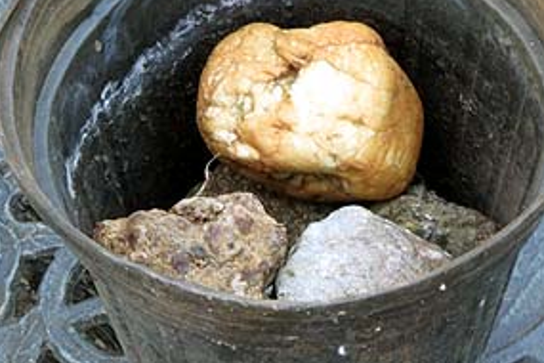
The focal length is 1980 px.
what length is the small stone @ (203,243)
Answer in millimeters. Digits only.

71

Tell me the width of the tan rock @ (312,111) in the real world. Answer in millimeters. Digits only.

89

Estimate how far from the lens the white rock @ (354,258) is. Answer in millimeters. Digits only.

743

